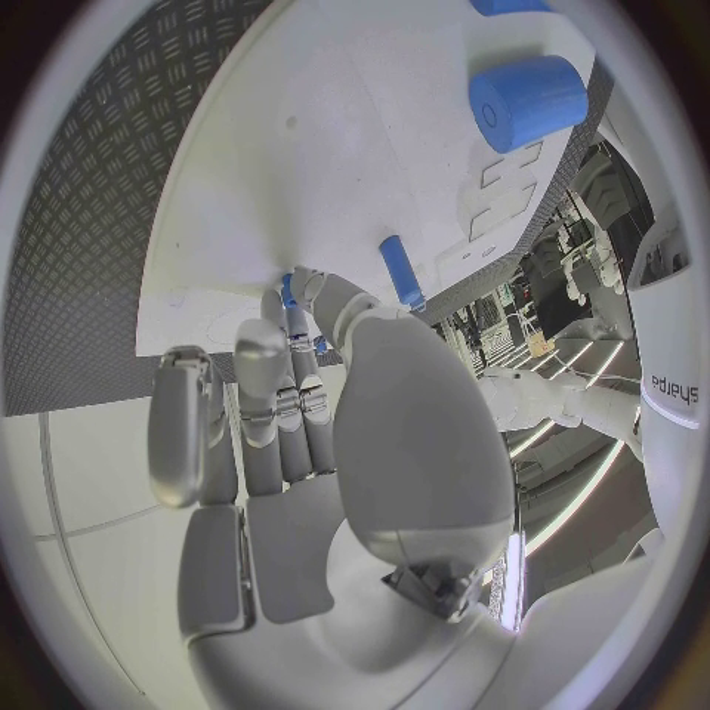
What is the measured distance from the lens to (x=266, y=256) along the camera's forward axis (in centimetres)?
10.2

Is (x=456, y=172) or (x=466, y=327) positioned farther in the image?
(x=466, y=327)

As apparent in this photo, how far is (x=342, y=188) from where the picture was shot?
83 millimetres

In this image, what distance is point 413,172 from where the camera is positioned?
0.295 ft

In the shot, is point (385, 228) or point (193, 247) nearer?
point (193, 247)

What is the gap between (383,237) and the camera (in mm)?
131

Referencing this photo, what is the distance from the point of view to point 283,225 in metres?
0.089

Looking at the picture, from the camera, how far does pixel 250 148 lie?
1.98 inches

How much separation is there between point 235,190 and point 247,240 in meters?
0.026

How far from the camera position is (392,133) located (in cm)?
6.7

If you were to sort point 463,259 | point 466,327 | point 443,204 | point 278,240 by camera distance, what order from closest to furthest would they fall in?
point 278,240 < point 443,204 < point 463,259 < point 466,327

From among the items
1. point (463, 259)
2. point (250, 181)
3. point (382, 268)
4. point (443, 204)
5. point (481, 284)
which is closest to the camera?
point (250, 181)

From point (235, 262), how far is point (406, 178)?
3.98 inches

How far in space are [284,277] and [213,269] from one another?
0.047 m

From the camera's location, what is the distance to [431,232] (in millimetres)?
149

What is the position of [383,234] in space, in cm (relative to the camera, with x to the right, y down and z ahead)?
(2.5, -6.7, 12.8)

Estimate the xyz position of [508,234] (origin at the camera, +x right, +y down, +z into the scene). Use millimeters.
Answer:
(215, -129, 197)

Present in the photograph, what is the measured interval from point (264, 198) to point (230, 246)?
27 millimetres

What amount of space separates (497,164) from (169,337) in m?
0.270

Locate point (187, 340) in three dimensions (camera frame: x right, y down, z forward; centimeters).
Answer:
(-14.2, -0.9, 14.2)

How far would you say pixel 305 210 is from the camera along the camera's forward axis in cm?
8.7

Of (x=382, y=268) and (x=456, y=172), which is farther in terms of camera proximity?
(x=382, y=268)
